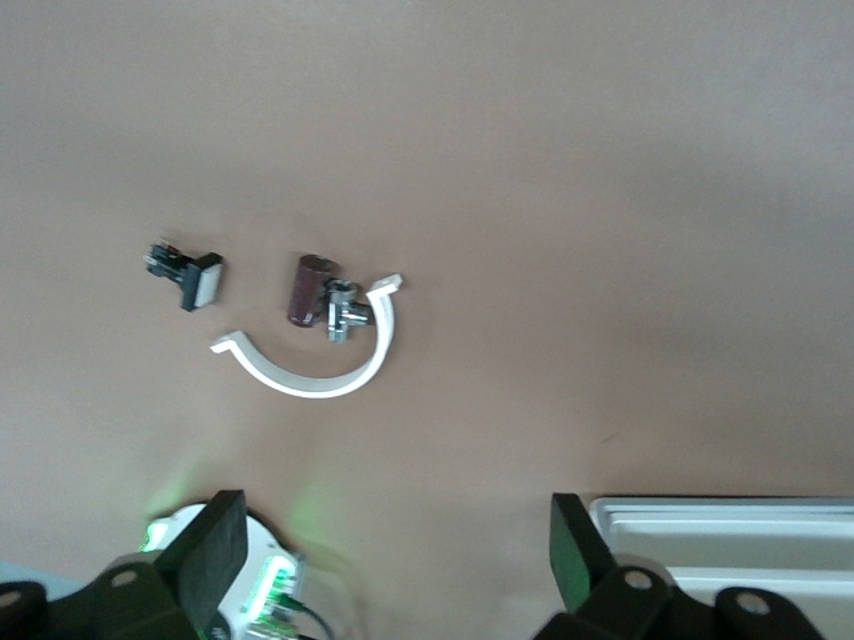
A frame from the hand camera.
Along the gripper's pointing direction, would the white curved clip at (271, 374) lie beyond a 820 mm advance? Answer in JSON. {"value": false}
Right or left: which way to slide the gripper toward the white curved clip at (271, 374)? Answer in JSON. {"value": "left"}
